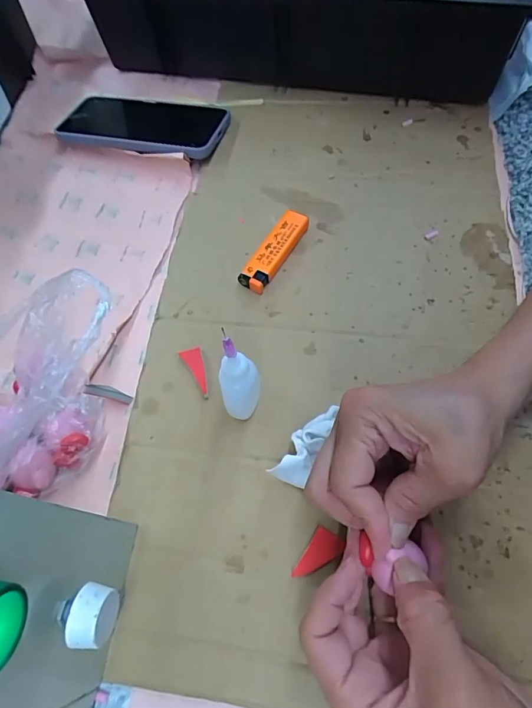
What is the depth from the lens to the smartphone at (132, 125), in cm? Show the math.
Opposite edges: (62, 120), (222, 138)
Actual size across the line of sight ≈ 15.8 cm
Size in the image = √((222 − 62)² + (138 − 120)²) = 161 px
Focal length ≈ 430 px
Depth = focal length × actual size ÷ size in the image = 430 × 15.8 ÷ 161 = 42.2 cm
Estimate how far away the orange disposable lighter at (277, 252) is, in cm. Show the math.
Opposite edges: (301, 214), (247, 288)
Actual size across the line of sight ≈ 7.7 cm
Size in the image = √((301 − 247)² + (288 − 214)²) = 92 px
Depth = focal length × actual size ÷ size in the image = 430 × 7.7 ÷ 92 = 36.0 cm
